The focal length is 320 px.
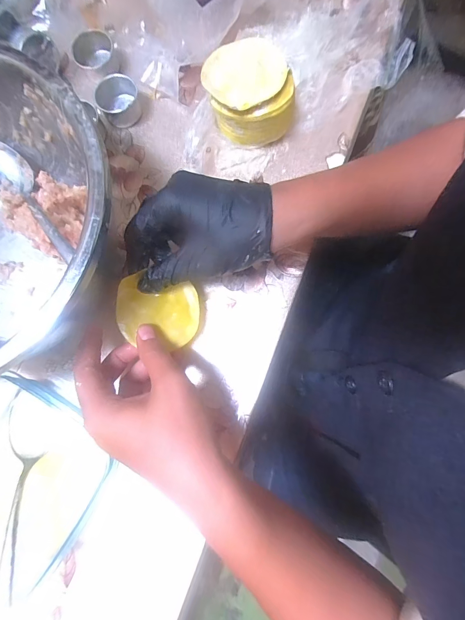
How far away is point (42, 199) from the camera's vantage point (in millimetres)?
286

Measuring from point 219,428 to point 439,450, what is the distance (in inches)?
6.66

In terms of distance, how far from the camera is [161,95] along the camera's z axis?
0.34 m

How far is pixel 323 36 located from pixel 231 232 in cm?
26.6

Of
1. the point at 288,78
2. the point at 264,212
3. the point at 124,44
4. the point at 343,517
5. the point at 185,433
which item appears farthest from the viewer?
the point at 343,517

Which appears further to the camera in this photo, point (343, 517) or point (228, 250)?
point (343, 517)

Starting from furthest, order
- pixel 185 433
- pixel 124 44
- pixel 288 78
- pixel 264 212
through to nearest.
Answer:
pixel 124 44 → pixel 288 78 → pixel 264 212 → pixel 185 433

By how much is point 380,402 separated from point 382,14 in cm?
39.9

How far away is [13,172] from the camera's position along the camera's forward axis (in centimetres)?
30.8

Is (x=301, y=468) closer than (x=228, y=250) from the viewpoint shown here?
No

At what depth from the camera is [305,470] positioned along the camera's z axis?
0.41 metres

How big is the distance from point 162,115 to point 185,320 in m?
0.22

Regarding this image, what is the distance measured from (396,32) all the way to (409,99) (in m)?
1.03

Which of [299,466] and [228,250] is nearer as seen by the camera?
[228,250]

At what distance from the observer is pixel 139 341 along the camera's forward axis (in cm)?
25.3

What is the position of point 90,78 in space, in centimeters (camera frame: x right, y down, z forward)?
(-15.2, -24.8, 34.4)

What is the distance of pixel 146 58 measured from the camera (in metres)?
0.34

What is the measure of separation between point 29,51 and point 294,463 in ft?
1.77

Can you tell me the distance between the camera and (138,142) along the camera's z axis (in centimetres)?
33.5

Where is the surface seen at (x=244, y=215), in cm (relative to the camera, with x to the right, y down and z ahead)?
(0.8, -6.5, 22.1)

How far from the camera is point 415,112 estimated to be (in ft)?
3.91

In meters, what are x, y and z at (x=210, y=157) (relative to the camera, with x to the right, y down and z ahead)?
(-0.021, -0.152, 0.321)

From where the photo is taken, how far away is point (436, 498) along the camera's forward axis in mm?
166
